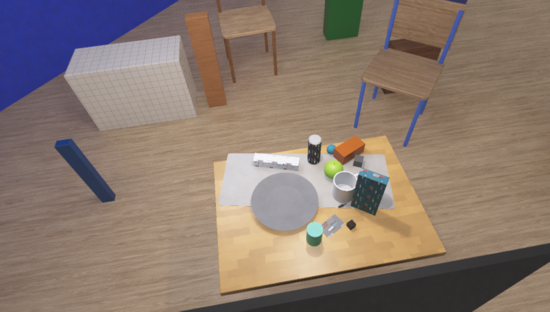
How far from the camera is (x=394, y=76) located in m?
2.120

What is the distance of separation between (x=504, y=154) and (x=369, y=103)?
3.291 ft

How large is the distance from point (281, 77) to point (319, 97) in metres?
0.430

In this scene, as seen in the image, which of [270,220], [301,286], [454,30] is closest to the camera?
[270,220]

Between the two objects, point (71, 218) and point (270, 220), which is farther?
point (71, 218)

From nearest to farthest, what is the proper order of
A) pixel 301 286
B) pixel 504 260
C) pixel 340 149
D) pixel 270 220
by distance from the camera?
pixel 504 260
pixel 270 220
pixel 340 149
pixel 301 286

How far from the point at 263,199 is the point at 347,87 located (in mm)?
1828

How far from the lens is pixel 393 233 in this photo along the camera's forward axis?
1152 millimetres

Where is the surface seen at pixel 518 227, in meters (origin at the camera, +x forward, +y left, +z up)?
(1.905, -1.426, -0.416)

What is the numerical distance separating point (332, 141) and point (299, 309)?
1.815m

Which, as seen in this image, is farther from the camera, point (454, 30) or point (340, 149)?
point (454, 30)

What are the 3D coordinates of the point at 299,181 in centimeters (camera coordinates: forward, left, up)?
(129.4, -9.7, -9.9)

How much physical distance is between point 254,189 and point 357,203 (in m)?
0.393

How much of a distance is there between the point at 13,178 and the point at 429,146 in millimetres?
2982

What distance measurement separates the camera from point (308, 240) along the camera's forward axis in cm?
112.3

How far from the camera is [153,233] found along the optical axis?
2000 millimetres

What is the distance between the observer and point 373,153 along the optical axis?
1.386 m

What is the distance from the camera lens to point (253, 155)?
55.46 inches

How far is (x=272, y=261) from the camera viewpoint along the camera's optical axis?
1.108 meters

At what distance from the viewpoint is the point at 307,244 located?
114.0cm

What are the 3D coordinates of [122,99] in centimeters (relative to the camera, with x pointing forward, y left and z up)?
(239.5, 111.9, 41.7)

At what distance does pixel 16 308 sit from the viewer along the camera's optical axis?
1756 millimetres

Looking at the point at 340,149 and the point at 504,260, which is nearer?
the point at 504,260
